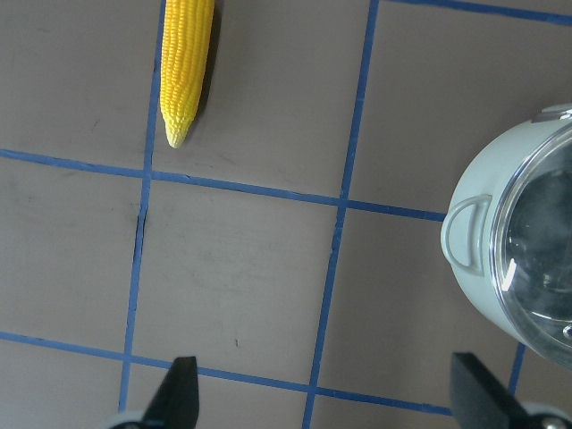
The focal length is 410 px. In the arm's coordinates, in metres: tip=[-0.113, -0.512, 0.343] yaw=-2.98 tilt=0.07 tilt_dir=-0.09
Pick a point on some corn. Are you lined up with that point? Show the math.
Corn: at (185, 63)
Going straight down, the gripper lands at: (318, 238)
Gap right in the picture ~ -0.143 m
Gap up in the picture ~ 0.198 m
Picture right, in the arm's axes = (cos(yaw), sin(yaw)) = (cos(-2.98), sin(-2.98)) = (-0.987, -0.161)
Picture up, in the arm's axes = (-sin(yaw), cos(yaw)) = (0.161, -0.987)
Move = gap right * picture right + gap up * picture up = -0.143 * (-0.987, -0.161) + 0.198 * (0.161, -0.987) = (0.173, -0.172) m
Target = tip + move = (-0.113, -0.512) + (0.173, -0.172) = (0.060, -0.684) m
Distance to move = sqrt(0.173**2 + (-0.172)**2) = 0.244 m
Lined up (within 0.02 m)? 0.244 >= 0.02, so no
